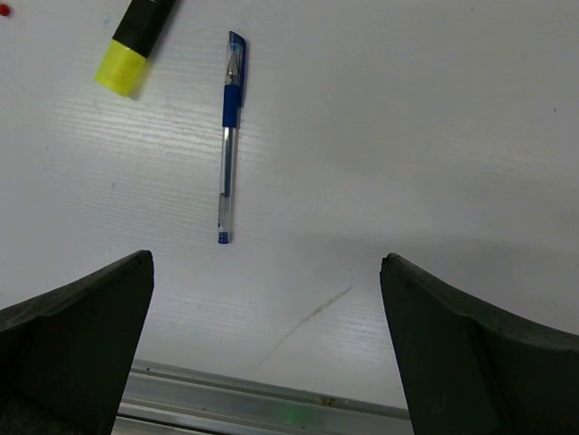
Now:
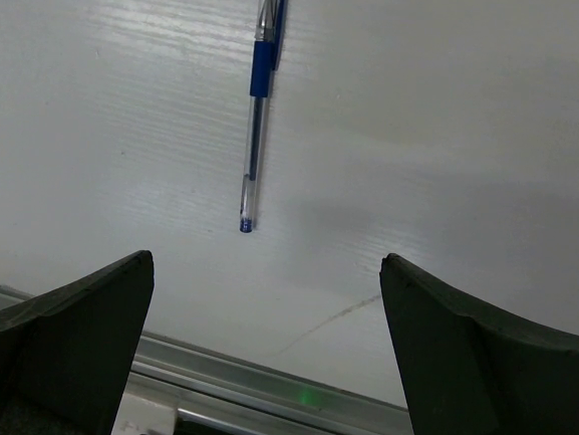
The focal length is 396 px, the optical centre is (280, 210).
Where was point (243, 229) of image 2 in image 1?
[220, 241]
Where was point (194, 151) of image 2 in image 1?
[176, 178]
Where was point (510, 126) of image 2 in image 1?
[425, 134]
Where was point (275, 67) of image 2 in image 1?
[241, 105]
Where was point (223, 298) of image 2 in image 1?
[205, 315]
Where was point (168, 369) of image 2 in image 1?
[151, 404]
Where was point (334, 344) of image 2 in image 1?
[311, 347]
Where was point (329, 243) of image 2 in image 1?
[297, 248]
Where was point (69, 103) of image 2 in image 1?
[68, 148]
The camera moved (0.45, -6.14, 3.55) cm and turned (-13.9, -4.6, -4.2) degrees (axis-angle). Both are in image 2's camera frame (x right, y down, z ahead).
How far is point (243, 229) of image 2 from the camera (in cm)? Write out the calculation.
Match in image 1: (220, 241)
Lens distortion: small
With the camera's turn undone = (220, 241) rotated by (13.9, 4.6, 4.2) degrees = (253, 141)
Parallax in y = 141 - 229 = -88 px
Pixels from centre = 141 - 210 = -69 px
Depth = (focal length * move down - pixels from centre * move ahead) / parallax = (396 * (-6.14) - (-69) * 3.55) / (-88) = (-2431.44 - (-244.95)) / (-88) = -2186.49 / (-88) = 24.8 cm
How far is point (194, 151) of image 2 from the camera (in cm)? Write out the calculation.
Match in image 1: (176, 178)
Lens distortion: small
With the camera's turn undone = (176, 178) rotated by (13.9, 4.6, 4.2) degrees = (211, 72)
Parallax in y = 72 - 151 = -79 px
Pixels from centre = 72 - 210 = -138 px
Depth = (focal length * move down - pixels from centre * move ahead) / parallax = (396 * (-6.14) - (-138) * 3.55) / (-79) = (-2431.44 - (-489.9)) / (-79) = -1941.54 / (-79) = 24.6 cm
